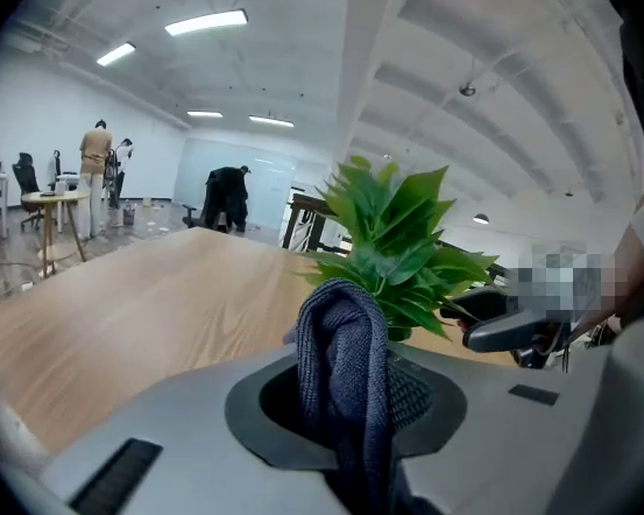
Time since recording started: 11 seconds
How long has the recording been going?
11 seconds

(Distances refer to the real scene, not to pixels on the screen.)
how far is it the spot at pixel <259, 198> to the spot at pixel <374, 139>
3.58 m.

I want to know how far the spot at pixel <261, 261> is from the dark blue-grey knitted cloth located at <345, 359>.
0.53 m.

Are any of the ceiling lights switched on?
Yes, several ceiling lights are on.

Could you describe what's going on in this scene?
A wooden table with a leafy green plant on it stands in a bright room with white walls and ceiling lights. A dark knitted cloth hangs in front of the plant, close to the camera. In the background a few people are standing or bending over near chairs and a small round table, with bits scattered on the floor.

